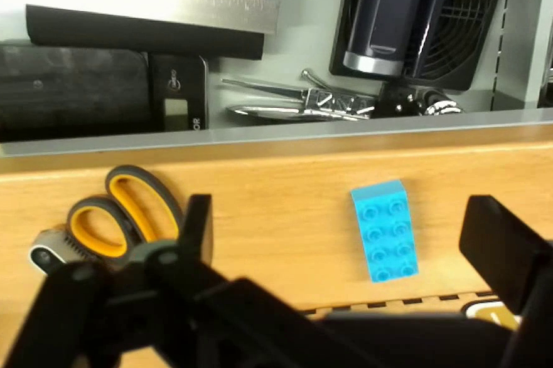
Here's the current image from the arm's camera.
The blue block appears at a camera distance of 12.3 inches.
The real-world width of the blue block is close to 1.4 inches.
